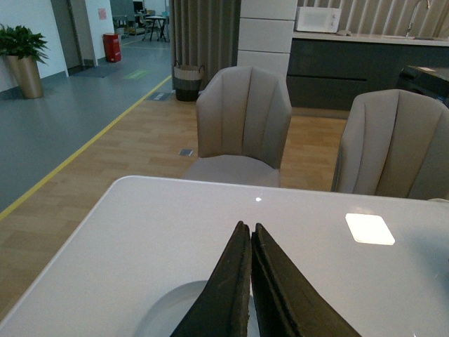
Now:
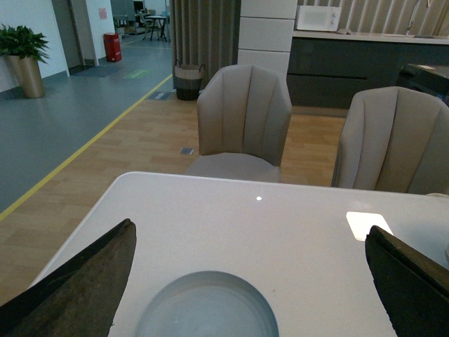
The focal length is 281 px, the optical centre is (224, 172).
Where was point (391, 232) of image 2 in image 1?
[393, 239]
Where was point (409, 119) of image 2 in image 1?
[410, 122]
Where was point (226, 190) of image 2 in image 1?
[224, 195]
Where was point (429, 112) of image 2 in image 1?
[430, 115]
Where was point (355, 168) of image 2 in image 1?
[355, 171]
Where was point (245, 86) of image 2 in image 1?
[245, 88]
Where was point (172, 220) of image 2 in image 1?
[169, 226]
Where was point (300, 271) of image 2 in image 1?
hidden
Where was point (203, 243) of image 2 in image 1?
[200, 250]
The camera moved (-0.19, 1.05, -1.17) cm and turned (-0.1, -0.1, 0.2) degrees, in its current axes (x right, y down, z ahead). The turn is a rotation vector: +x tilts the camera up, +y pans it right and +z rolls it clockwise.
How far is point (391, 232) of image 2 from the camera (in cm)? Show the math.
Same point in image 1: (393, 239)
Lens distortion: small
Without the rotation = (393, 239) rotated by (0.1, 0.1, -0.2) degrees = (394, 238)
Shift in y = 238 - 232 = 6 px, too small to triangulate
Depth by eye ≈ 62.2 cm
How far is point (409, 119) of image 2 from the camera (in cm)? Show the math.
Same point in image 1: (410, 122)
Lens distortion: small
Without the rotation = (410, 122) rotated by (0.1, 0.1, -0.2) degrees = (411, 121)
Shift in x = 411 - 409 = 2 px, too small to triangulate
Depth by eye ≈ 96.4 cm
